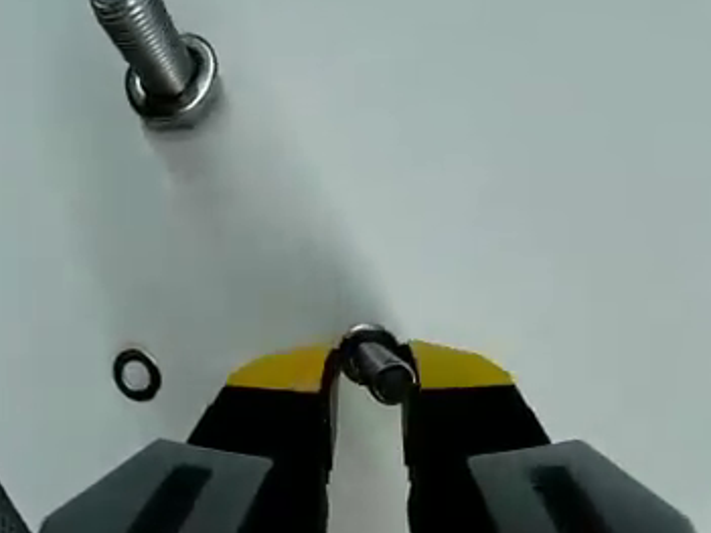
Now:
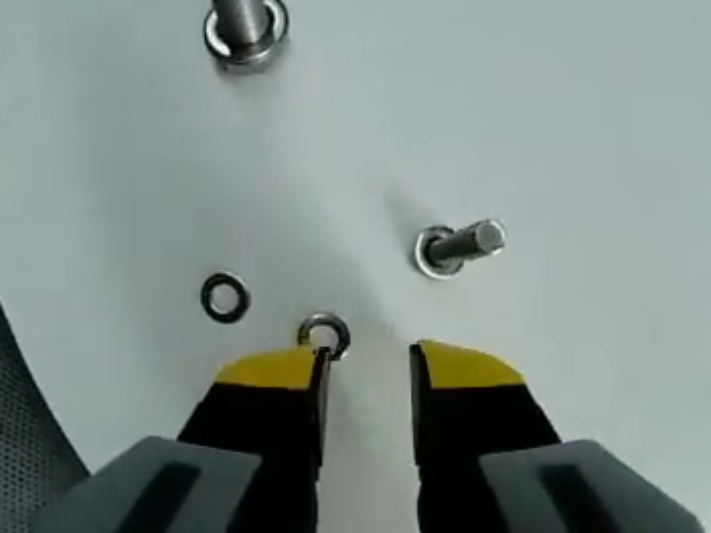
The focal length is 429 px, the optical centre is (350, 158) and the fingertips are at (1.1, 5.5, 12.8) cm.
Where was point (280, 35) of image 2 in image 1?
[209, 82]
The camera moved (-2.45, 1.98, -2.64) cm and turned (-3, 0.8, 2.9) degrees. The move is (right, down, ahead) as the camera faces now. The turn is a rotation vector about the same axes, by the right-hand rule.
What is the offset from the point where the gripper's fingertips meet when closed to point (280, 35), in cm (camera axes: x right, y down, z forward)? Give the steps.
In image 1: (209, 82)
Lens distortion: small
With the camera's turn undone = (209, 82) rotated by (3, -0.8, -2.9) degrees = (197, 66)
Shift in x = 197 - 280 = -83 px
Pixels from centre = 197 - 350 = -153 px
Depth = (focal length × move right - pixels from centre × move ahead) / shift = (429 × (-2.45) - (-153) × (-2.64)) / (-83) = (-1051.05 - 403.92) / (-83) = -1454.97 / (-83) = 17.5 cm
Right of the camera ≈ -3.0 cm
Down from the camera ≈ -5.2 cm
Offset = (right, down, depth) - fingertips = (-3.0, -5.2, 17.5) - (1.1, 5.5, 12.8) = (-4.1, -10.7, 4.7) cm
Between the fingers? no
